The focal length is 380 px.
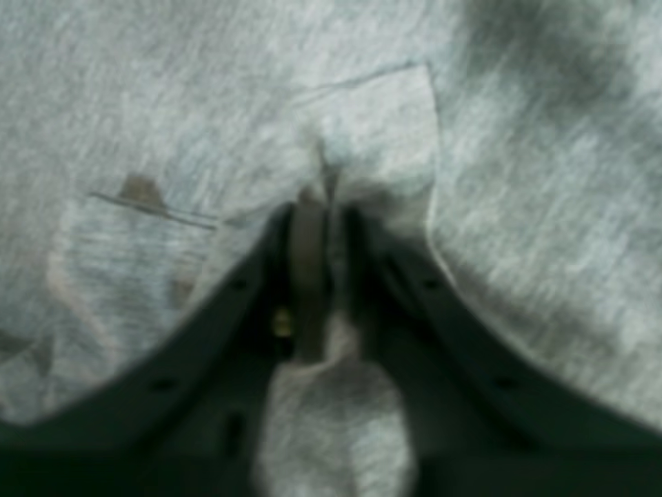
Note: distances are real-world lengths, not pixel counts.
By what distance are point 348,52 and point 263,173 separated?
0.154 feet

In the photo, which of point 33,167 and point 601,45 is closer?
point 601,45

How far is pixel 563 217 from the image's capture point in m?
0.106

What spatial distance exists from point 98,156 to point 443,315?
0.437 ft

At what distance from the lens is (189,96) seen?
0.131 m

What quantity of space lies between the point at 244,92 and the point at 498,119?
0.266 ft

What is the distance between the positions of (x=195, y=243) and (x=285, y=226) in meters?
0.035

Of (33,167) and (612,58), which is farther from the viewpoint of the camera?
(33,167)

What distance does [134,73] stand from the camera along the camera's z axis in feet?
0.444

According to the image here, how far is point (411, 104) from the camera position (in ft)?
0.366

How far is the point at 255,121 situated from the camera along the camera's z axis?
0.126m

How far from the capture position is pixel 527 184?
10.8cm

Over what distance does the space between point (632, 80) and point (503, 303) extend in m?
0.071

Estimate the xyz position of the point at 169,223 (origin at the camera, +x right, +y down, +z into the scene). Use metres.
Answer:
(-0.052, -0.008, 0.123)

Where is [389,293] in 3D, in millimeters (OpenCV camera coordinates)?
(13, 10, 82)

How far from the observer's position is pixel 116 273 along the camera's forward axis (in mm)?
122

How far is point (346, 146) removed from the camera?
108mm

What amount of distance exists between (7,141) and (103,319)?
87mm

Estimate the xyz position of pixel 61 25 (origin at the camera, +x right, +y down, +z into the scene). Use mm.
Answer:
(-102, -84, 142)

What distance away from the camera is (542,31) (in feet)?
0.354
